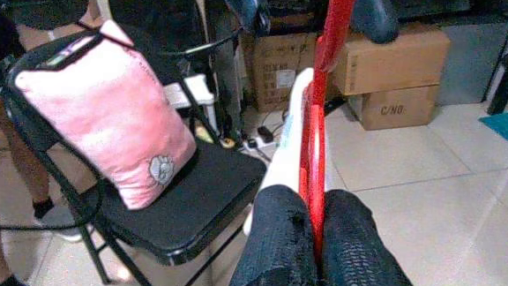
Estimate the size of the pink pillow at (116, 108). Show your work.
Actual size ≈ 23.6 cm
Endpoints: (76, 146), (154, 74)
Apparent size = sqrt((154 - 76)^2 + (146 - 74)^2) = 106 px
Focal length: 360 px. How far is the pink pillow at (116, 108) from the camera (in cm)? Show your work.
Depth = focal length * actual size / apparent size = 360 * 23.6 / 106 = 80.2 cm
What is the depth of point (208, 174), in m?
0.90
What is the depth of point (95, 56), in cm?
75.2
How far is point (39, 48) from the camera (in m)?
0.75
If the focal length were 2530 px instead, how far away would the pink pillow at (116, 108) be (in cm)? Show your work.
Depth = focal length * actual size / apparent size = 2530 * 23.6 / 106 = 563.3 cm
